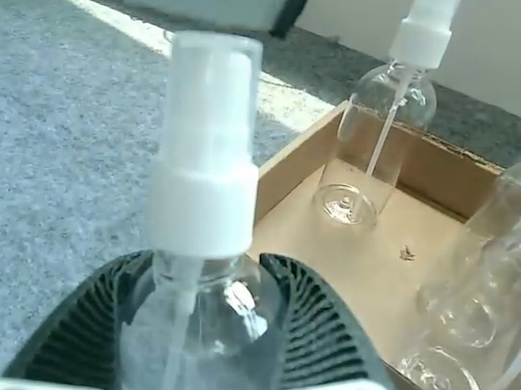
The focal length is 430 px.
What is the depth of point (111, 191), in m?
0.264
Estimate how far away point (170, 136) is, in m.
0.080
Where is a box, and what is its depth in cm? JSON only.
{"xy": [445, 181], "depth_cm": 27.4}
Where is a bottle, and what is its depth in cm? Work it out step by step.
Pixel: (392, 99)
Edge pixels: (364, 75), (434, 113)
Size in pixels = sqrt((434 - 364)^2 + (113 - 75)^2) = 80 px
Physical size: about 3.8 cm
Distance from the camera = focal length * physical size / size in pixels = 430 * 3.8 / 80 = 20.4 cm
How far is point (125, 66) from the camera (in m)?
0.374
